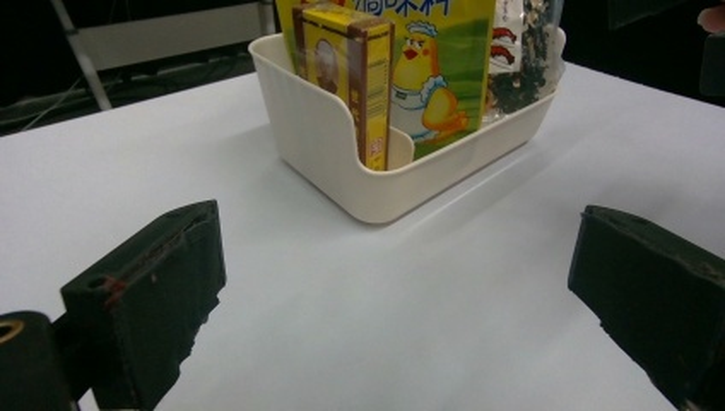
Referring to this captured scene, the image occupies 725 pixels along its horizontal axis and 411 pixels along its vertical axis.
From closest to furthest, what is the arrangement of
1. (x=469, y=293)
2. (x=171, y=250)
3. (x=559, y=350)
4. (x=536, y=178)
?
(x=171, y=250), (x=559, y=350), (x=469, y=293), (x=536, y=178)

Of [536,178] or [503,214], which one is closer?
[503,214]

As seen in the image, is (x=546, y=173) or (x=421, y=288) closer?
(x=421, y=288)

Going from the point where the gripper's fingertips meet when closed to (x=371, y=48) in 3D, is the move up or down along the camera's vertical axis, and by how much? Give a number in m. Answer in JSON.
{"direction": "up", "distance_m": 0.087}

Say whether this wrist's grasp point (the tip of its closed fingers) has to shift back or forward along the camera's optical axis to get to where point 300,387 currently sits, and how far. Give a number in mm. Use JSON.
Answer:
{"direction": "forward", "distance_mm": 58}

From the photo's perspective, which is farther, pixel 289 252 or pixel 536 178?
pixel 536 178

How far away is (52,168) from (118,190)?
0.230ft

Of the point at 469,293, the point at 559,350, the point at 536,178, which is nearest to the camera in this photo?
the point at 559,350

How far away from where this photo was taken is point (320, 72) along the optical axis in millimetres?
223

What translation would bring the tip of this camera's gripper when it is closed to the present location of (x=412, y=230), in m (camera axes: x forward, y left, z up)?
(0.139, -0.024, -0.009)

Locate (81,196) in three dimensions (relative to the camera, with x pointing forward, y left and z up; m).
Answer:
(0.270, 0.206, 0.007)

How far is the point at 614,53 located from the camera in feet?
1.906

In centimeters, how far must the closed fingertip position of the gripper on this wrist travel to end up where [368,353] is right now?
9.8

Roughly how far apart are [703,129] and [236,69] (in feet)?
6.878

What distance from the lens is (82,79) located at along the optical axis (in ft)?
5.371

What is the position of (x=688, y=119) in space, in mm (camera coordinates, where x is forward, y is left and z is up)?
(390, -345, 92)

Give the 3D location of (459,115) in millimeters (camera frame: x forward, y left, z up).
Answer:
(247, -64, 60)

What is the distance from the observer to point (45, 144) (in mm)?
319

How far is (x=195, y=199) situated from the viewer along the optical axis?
27.1cm

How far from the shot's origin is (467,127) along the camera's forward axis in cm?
25.2

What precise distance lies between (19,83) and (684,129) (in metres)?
2.198

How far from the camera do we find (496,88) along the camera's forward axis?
0.304m

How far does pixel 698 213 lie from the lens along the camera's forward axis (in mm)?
274

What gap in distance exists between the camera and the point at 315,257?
0.761 feet

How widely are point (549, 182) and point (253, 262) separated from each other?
0.235 metres

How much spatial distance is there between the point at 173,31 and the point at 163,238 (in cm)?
176.3

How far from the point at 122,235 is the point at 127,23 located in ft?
5.036
